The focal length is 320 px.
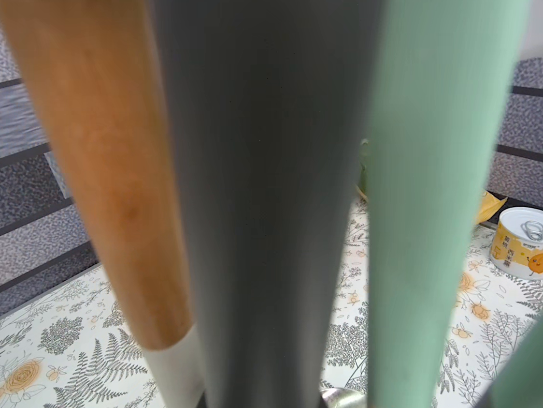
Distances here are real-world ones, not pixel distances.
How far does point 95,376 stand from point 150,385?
3.04 inches

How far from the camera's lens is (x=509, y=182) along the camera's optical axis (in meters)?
0.58

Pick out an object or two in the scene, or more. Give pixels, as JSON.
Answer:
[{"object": "orange handle", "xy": [97, 135]}, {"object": "rack pole", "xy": [259, 160]}, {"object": "mint handle", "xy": [440, 135]}]

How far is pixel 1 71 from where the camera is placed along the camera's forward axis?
1.402 feet

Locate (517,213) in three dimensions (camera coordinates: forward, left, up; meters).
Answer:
(0.476, -0.345, -0.012)

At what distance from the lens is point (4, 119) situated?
44.4 centimetres

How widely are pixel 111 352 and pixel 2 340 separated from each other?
0.18 metres

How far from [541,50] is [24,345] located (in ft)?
2.00

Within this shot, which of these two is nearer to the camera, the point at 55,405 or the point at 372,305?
the point at 372,305

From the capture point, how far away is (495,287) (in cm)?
45.9

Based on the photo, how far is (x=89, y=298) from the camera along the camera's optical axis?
1.658 feet

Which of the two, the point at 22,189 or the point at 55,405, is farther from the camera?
the point at 22,189

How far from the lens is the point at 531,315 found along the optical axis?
1.384 ft

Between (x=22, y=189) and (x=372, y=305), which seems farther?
(x=22, y=189)

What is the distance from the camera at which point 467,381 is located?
14.28 inches

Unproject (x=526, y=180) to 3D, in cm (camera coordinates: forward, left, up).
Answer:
(56.4, -42.3, 3.8)

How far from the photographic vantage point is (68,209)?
0.54 meters

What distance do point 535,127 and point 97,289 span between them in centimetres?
73.5
